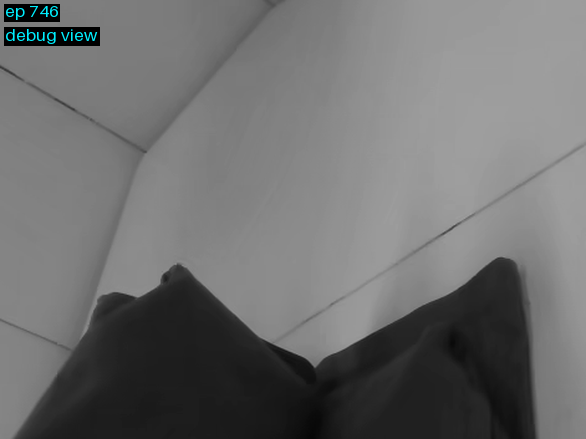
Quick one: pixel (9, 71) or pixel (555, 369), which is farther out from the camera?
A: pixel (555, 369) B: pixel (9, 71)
B

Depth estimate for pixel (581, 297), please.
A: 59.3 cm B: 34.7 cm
B

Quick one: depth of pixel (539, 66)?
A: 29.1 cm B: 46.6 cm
B

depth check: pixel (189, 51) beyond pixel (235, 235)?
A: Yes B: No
A

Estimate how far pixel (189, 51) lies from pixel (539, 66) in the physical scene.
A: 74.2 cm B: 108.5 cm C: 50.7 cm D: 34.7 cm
A

